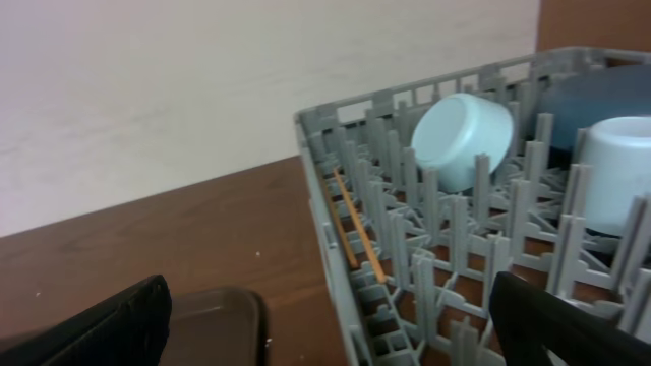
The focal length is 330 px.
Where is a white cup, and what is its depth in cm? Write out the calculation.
Location: (615, 150)
Opposite edges: (615, 118), (615, 234)
Size in the image = 234 - 118 = 116 px
Real size: about 9.9 cm
Depth = focal length * real size / size in the image = 330 * 9.9 / 116 = 28.2 cm
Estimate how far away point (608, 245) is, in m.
0.280
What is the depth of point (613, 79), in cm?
37.7
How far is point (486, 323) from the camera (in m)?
0.249
